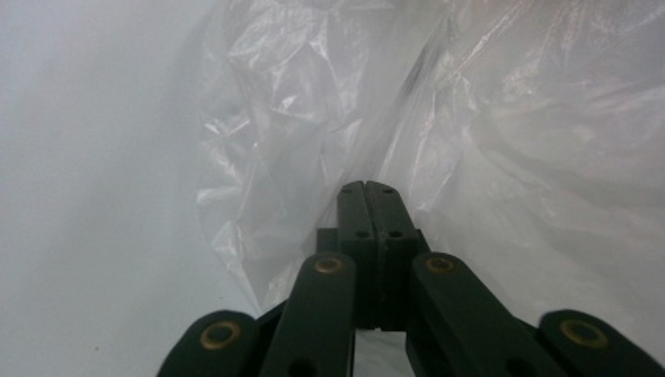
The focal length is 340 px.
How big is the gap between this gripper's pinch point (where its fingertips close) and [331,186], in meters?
0.015

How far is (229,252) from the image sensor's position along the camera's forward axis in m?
0.097

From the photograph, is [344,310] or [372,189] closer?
[344,310]

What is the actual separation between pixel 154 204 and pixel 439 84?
0.403 feet

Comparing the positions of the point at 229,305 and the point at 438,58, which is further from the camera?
the point at 438,58

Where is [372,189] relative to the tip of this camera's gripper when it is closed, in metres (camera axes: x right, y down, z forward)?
(0.003, -0.007, -0.006)

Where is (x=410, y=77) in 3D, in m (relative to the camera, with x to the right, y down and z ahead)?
(0.032, -0.046, 0.141)

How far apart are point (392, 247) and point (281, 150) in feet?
0.184

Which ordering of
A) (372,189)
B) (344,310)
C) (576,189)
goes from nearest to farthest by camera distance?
(344,310), (372,189), (576,189)

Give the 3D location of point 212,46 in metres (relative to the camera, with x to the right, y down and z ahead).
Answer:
(-0.043, -0.051, 0.122)

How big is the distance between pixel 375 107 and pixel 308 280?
0.085 m

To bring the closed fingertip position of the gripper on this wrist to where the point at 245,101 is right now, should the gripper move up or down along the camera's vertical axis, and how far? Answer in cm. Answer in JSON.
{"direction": "up", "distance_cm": 3.7}

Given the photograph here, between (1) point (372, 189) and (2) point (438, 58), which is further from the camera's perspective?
(2) point (438, 58)

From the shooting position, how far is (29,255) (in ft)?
0.364

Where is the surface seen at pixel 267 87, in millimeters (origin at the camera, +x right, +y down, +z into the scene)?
(-23, -36, 120)

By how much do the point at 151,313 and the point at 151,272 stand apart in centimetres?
1.3

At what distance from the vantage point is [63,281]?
0.110 metres

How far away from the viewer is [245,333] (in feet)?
0.188

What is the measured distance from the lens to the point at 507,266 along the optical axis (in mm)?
136

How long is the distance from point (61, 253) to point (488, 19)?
19.6cm

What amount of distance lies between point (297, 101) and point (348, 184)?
1.42 inches

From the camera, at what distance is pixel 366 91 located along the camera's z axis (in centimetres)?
13.5

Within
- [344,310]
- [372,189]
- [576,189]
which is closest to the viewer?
[344,310]

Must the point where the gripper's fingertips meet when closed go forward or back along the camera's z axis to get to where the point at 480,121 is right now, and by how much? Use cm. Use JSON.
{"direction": "forward", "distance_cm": 3.1}

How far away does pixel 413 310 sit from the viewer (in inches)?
2.94

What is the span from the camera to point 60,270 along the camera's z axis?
0.110 meters

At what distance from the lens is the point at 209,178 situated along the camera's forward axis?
10.2cm
